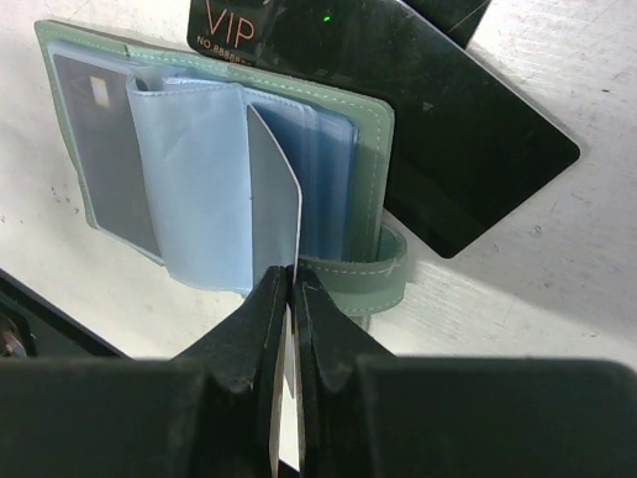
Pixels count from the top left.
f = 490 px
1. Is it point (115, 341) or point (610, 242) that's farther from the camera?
Point (115, 341).
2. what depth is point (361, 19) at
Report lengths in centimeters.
Around 12.6 centimetres.
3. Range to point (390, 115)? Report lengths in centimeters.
Around 13.2 centimetres.
